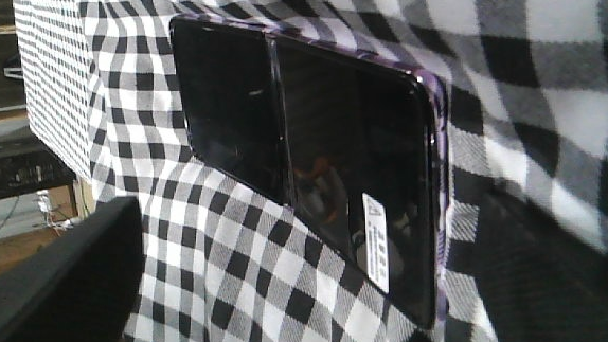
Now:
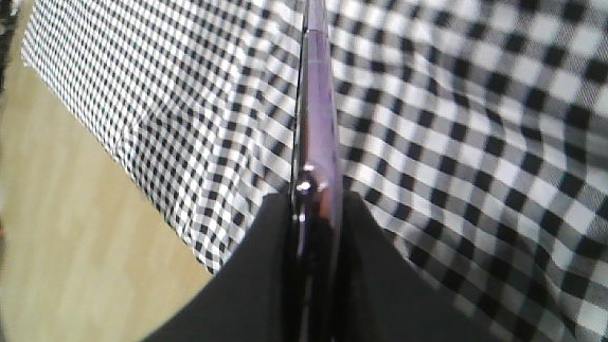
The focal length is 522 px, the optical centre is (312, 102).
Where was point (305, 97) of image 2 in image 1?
moved
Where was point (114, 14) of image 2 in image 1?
[59, 61]
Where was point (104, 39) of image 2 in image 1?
[61, 88]
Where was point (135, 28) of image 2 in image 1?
[72, 67]
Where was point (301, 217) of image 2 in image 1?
moved
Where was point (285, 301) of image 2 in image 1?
on the gripper
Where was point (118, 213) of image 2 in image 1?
hidden
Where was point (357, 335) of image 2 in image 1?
on the gripper
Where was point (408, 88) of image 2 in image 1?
[157, 19]
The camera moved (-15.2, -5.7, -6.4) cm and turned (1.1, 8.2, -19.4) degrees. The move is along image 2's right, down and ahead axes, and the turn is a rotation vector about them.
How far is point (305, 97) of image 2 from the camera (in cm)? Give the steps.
Same point in image 1: it moved, so can't triangulate
Depth ≈ 13.4 cm
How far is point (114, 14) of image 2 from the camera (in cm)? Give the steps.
Same point in image 1: (59, 61)
Lens distortion: small
With the camera's turn undone = (59, 61) rotated by (-1.1, -8.2, 19.4) degrees = (-9, -33)
Parallax in x = -9 - 114 = -123 px
Pixels from centre = -9 - 312 = -321 px
Depth = (focal length * move right - pixels from centre * move ahead) / parallax = (522 * (-15.2) - (-321) * (-6.4)) / (-123) = (-7934.4 - 2054.4) / (-123) = -9988.8 / (-123) = 81.2 cm
